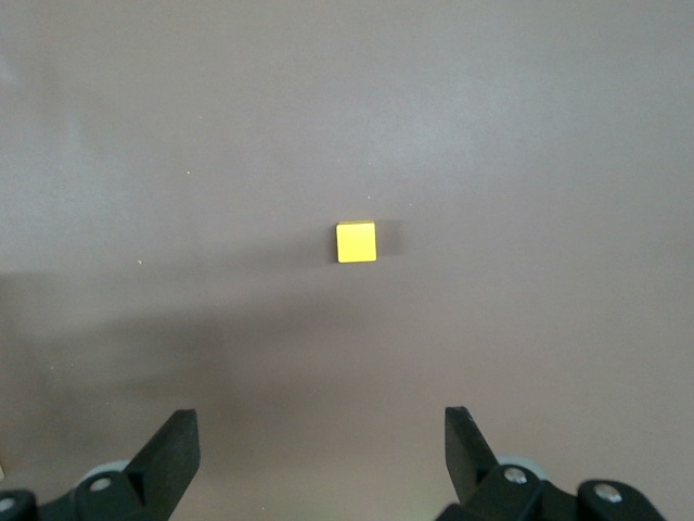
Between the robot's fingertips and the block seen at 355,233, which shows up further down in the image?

In the image, the robot's fingertips appear further down.

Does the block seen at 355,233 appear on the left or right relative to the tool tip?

Right, that's it.

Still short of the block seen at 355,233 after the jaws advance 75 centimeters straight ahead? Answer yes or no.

No

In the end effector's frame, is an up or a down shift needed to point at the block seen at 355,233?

It's up in the gripper's frame.

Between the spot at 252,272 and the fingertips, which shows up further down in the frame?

In the frame, the fingertips appear further down.

